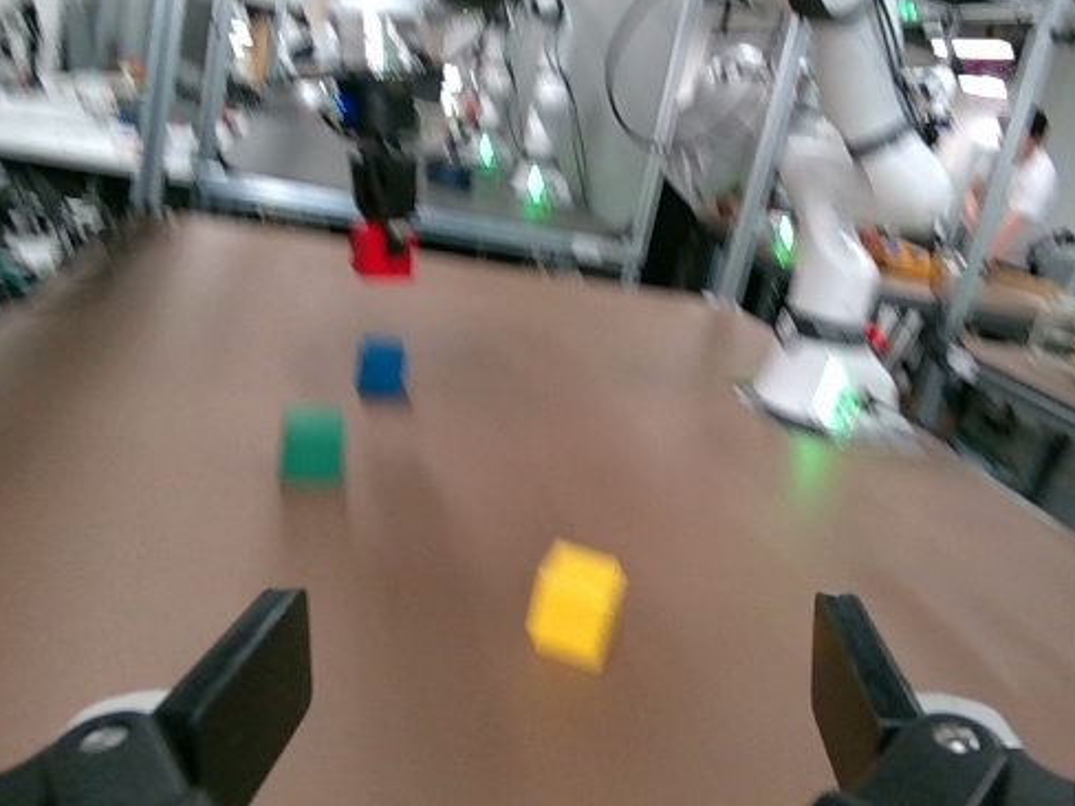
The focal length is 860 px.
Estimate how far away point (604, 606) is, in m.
0.574
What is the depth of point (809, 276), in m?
1.200
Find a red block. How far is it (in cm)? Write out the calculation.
Pixel: (375, 260)
Endpoints: (353, 249), (415, 249)
Size in pixels = 415 - 353 = 62 px
Actual size ≈ 5.7 cm
Distance from the camera = focal length × actual size / size in pixels = 860 × 5.7 / 62 = 79.1 cm
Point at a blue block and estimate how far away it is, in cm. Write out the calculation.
Pixel: (379, 355)
Endpoints: (381, 338), (381, 395)
Size in pixels = 395 - 338 = 57 px
Actual size ≈ 6.4 cm
Distance from the camera = focal length × actual size / size in pixels = 860 × 6.4 / 57 = 96.6 cm
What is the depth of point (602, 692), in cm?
55.3
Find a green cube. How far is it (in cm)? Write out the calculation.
Pixel: (311, 459)
Endpoints: (311, 481), (315, 406)
Size in pixels = √((315 - 311)² + (481 - 406)²) = 75 px
Actual size ≈ 6.4 cm
Distance from the camera = focal length × actual size / size in pixels = 860 × 6.4 / 75 = 73.4 cm
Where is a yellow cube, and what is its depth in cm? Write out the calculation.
Pixel: (580, 584)
Endpoints: (534, 592), (618, 618)
Size in pixels = √((618 - 534)² + (618 - 592)²) = 88 px
Actual size ≈ 6.1 cm
Distance from the camera = focal length × actual size / size in pixels = 860 × 6.1 / 88 = 59.6 cm
